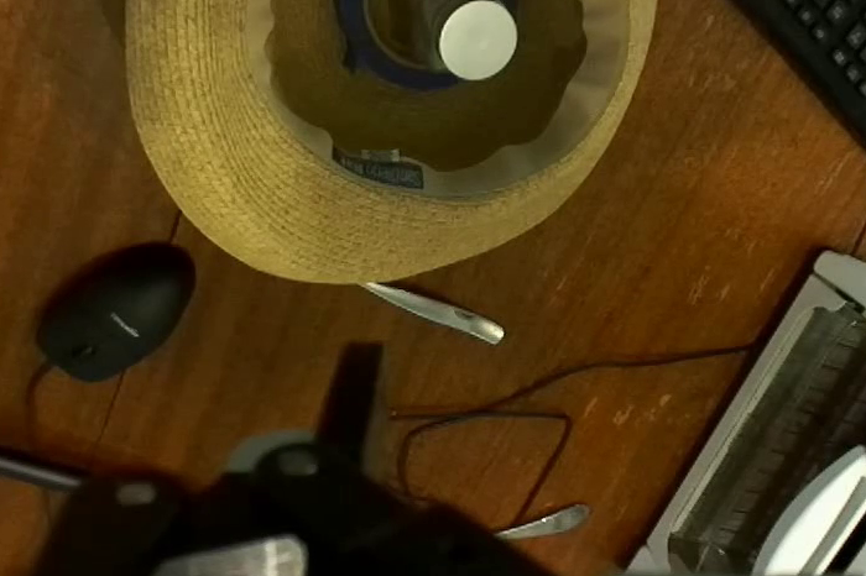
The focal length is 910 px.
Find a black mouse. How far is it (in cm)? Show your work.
Location: (109, 318)
Opposite edges: (47, 358), (192, 262)
Apparent span = √((192 − 47)² + (358 − 262)²) = 174 px
True span ≈ 10.7 cm
Depth = focal length × true span ÷ apparent span = 910 × 10.7 ÷ 174 = 56.0 cm
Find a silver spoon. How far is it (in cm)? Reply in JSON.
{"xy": [565, 519], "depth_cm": 79.0}
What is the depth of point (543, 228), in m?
0.655
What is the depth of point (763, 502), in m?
0.807
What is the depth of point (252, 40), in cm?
43.8
